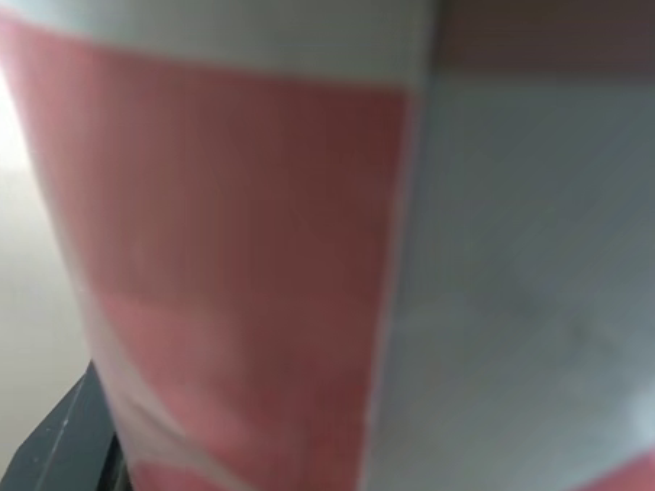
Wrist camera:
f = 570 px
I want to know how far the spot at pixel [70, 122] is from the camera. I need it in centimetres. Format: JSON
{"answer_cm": 6.4}
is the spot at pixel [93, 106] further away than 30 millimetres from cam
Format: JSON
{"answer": true}
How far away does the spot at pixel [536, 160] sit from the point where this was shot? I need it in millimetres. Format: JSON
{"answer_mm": 50}
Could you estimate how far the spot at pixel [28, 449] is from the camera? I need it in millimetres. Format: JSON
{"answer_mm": 64}
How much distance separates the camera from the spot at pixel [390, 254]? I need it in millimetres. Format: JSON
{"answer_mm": 51}
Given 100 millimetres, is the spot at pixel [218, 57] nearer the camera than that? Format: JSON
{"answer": true}
